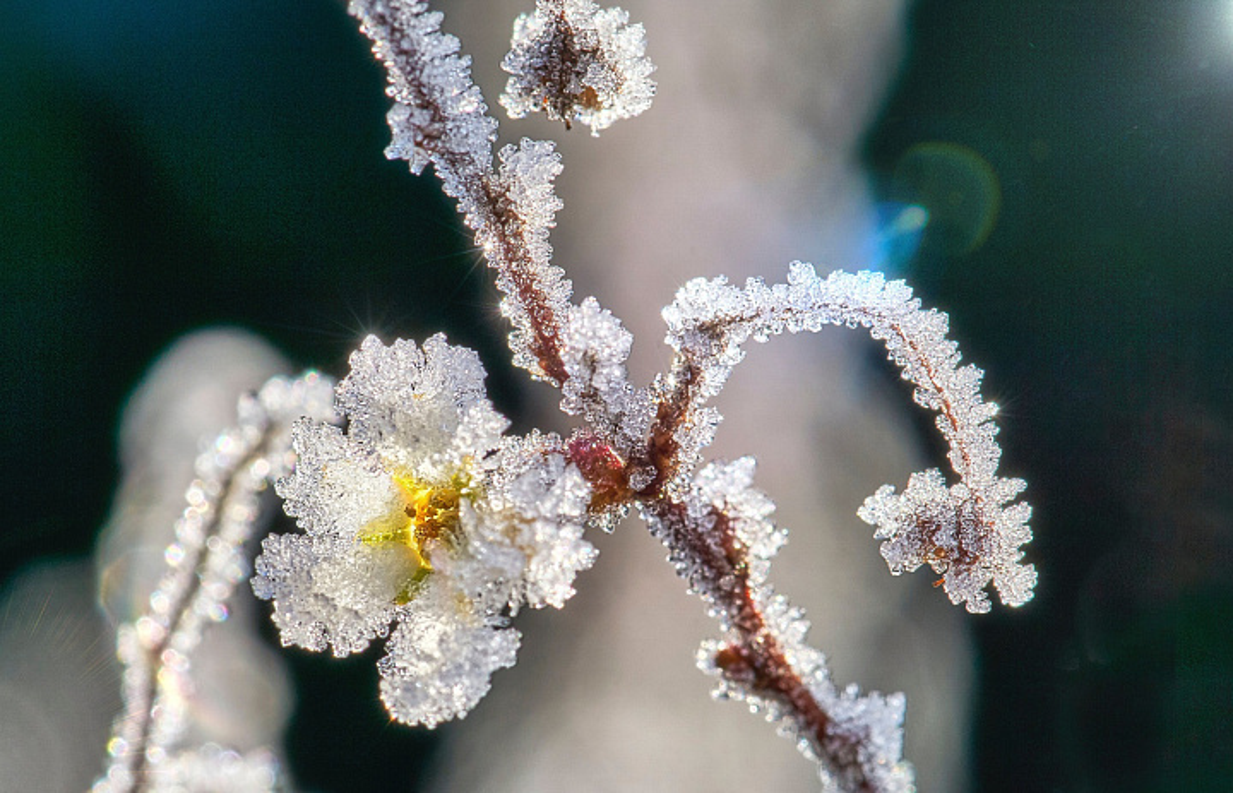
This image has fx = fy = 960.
Can you measure the spot at pixel 814,305 to the small side branch at 942,386? (in cm) Digits only.
0.7
Where along the depth axis is the spot at pixel 714,499, counting from the camera? (in cm) Digits only.
3.3
What's the camera depth reading for the small side branch at 942,386? (in cm) Digits only.
3.8
What's the distance to the spot at pixel 814,305 from the camera position? (in cm) Digits only.
3.5
